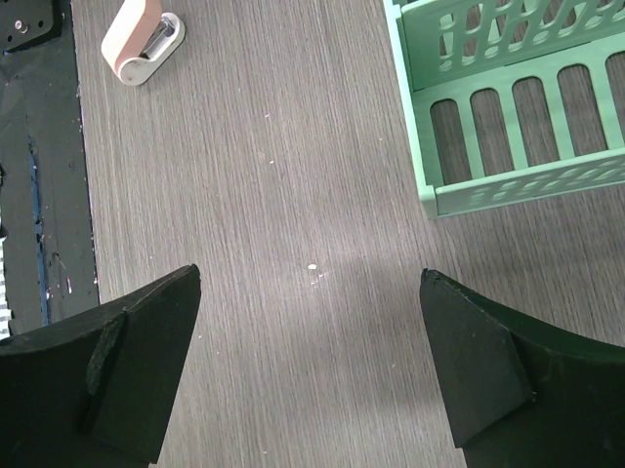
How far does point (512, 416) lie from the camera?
0.08 meters

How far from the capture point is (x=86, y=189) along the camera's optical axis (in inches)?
12.92

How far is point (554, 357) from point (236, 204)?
0.789ft

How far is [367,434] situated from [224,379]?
0.353ft

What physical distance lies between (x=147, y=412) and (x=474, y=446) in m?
0.09

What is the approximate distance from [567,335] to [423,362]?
16.2 centimetres

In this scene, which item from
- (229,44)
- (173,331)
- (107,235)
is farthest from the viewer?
(107,235)

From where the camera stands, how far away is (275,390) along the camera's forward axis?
264 mm

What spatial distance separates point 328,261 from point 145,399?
16.5 cm

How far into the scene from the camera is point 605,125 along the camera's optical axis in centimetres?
21.0

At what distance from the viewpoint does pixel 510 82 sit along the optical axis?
0.22 m

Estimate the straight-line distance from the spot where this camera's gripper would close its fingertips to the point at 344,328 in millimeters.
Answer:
113

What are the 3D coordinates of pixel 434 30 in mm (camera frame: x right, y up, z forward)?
(56, 95, 177)

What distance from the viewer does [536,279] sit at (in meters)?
0.22

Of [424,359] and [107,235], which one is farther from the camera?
[107,235]

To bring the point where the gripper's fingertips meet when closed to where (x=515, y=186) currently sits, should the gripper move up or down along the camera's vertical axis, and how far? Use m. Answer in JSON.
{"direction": "up", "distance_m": 0.040}

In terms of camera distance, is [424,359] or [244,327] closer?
[424,359]

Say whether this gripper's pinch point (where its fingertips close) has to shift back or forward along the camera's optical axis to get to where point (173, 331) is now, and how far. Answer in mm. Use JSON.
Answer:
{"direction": "back", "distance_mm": 25}

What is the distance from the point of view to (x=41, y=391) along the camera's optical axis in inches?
2.55

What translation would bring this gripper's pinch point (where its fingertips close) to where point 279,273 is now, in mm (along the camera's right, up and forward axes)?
(-21, -10, 118)

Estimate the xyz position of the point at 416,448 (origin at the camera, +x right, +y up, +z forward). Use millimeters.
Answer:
(63, -133, 233)

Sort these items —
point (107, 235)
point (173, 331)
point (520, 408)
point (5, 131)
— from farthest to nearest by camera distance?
point (5, 131)
point (107, 235)
point (173, 331)
point (520, 408)

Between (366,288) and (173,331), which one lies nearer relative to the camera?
(173,331)

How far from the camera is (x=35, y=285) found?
33.9 centimetres

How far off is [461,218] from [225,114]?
18.6 cm

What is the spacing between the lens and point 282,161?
272mm

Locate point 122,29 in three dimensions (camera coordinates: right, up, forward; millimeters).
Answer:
(-140, 150, 277)
